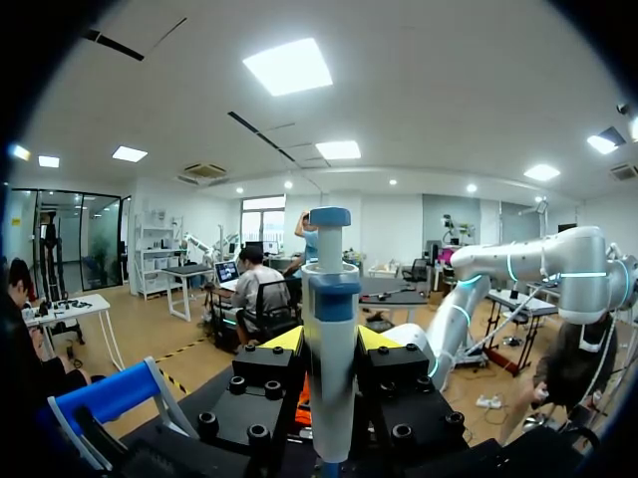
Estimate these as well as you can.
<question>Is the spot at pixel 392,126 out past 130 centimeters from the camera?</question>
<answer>Yes</answer>
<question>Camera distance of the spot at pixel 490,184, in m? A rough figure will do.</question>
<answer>Close to 3.31 meters.</answer>
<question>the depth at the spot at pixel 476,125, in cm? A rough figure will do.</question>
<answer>About 169 centimeters from the camera.</answer>
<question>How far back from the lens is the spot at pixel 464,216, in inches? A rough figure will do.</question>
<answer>Maybe 187 inches.</answer>
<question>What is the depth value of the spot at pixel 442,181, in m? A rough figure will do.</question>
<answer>Its depth is about 3.78 meters.</answer>
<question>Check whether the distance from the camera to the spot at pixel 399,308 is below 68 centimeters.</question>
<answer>No</answer>
